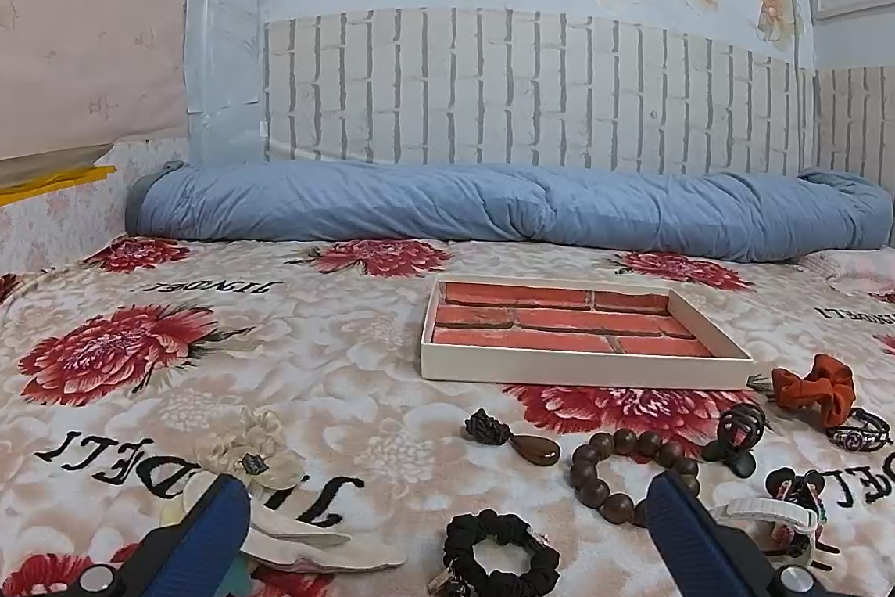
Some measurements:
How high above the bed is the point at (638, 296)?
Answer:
~17 mm
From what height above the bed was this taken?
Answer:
~202 mm
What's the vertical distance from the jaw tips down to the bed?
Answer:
~118 mm
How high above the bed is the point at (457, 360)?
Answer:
~21 mm
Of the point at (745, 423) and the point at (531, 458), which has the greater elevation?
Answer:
the point at (745, 423)
